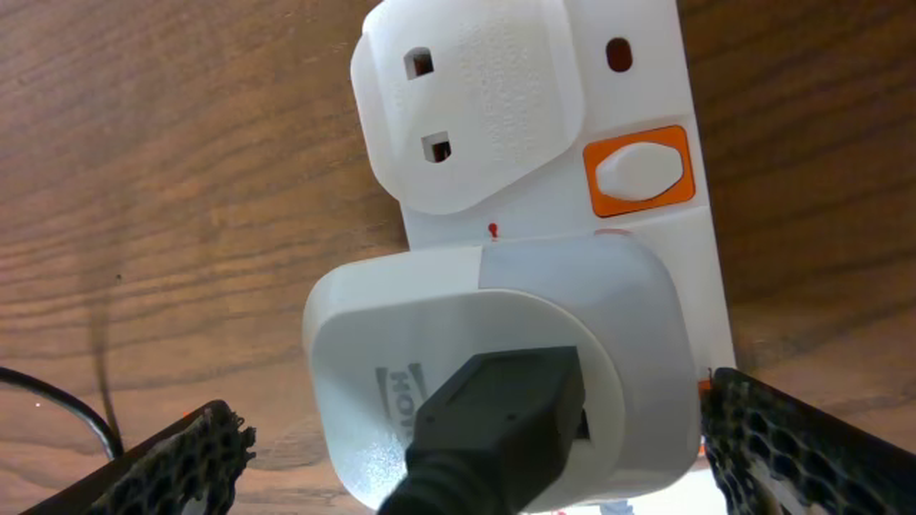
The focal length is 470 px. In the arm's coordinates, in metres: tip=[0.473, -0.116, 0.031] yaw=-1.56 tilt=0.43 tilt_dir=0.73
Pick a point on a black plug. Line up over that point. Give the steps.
Black plug: pixel (497, 421)
Where the gripper would land: (452, 425)
Offset right in the picture ≈ 0.017 m
Offset up in the picture ≈ 0.024 m
Picture right, in the arm's axes = (cos(yaw), sin(yaw)) = (cos(-1.56), sin(-1.56)) = (0.011, -1.000)
Picture up, in the arm's axes = (-sin(yaw), cos(yaw)) = (1.000, 0.011)
Move = offset right * picture right + offset up * picture up = 0.017 * (0.011, -1.000) + 0.024 * (1.000, 0.011) = (0.024, -0.017) m
Goal = tip + move = (0.473, -0.116) + (0.024, -0.017) = (0.497, -0.133) m
Length of the move = sqrt(0.024^2 + (-0.017)^2) = 0.029 m
Already lined up (within 0.02 m)? 0.029 >= 0.02, so no
